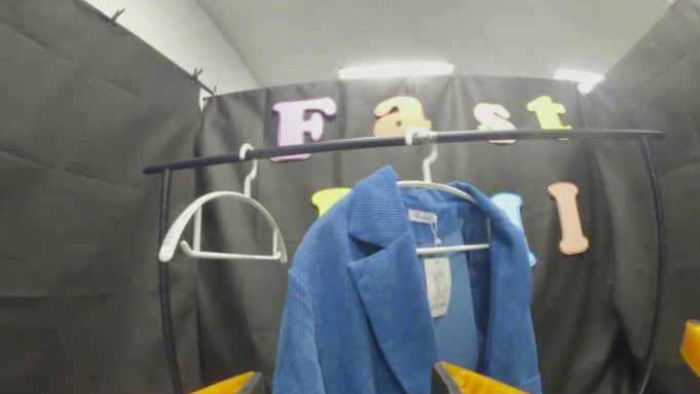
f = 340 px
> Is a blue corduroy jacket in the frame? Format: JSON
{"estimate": true}
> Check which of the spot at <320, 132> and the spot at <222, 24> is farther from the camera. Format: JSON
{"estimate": "spot at <222, 24>"}
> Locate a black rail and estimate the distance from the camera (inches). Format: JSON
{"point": [399, 140], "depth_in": 18.8}
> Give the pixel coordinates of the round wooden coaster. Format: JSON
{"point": null}
